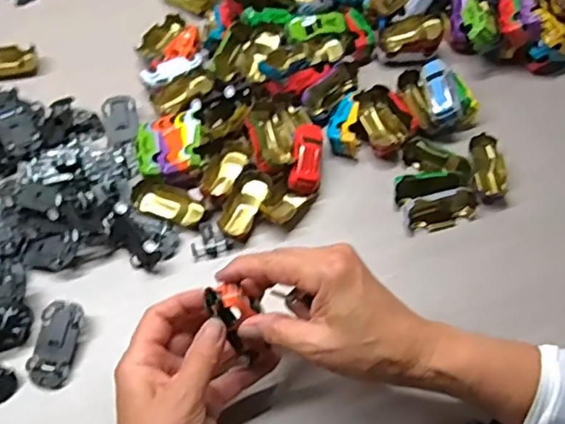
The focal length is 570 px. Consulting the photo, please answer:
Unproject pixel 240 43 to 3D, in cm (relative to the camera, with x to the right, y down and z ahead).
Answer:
(-4.2, -16.9, 59.8)

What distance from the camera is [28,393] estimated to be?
0.423 meters

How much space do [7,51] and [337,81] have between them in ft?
1.110

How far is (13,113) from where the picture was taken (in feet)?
1.788

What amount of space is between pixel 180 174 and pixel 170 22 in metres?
0.203

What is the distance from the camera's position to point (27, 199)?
490 millimetres

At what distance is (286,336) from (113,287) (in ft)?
0.628

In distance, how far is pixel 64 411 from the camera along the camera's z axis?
421mm

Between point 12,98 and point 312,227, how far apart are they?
0.313m

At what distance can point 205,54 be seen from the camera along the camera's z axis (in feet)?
1.966

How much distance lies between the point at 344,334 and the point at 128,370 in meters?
0.138

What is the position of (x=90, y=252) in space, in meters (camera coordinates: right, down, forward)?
(-0.163, 0.037, 0.488)

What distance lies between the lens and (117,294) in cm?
47.4

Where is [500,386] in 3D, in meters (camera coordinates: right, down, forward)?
(0.132, 0.106, 0.330)

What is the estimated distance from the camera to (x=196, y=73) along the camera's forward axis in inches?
22.82

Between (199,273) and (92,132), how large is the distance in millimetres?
181

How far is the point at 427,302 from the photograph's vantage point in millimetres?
477

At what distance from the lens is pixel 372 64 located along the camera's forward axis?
609 mm
